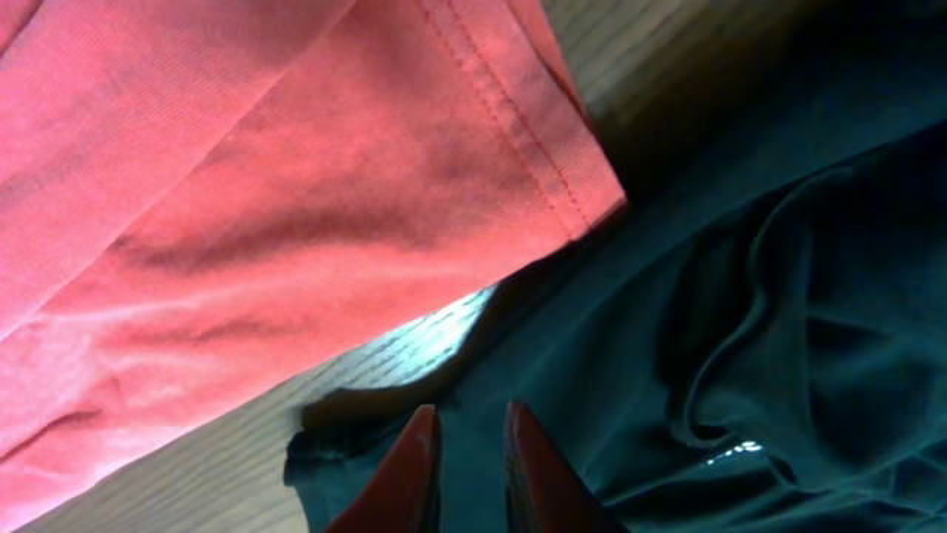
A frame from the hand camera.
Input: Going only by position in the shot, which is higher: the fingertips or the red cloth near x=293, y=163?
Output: the red cloth near x=293, y=163
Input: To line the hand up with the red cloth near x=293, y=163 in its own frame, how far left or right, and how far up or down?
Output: 4.9 cm left and 4.1 cm up
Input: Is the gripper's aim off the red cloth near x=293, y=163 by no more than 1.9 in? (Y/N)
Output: N
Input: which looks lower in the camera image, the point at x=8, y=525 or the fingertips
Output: the point at x=8, y=525
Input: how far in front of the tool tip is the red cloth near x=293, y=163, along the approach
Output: 6.0 cm
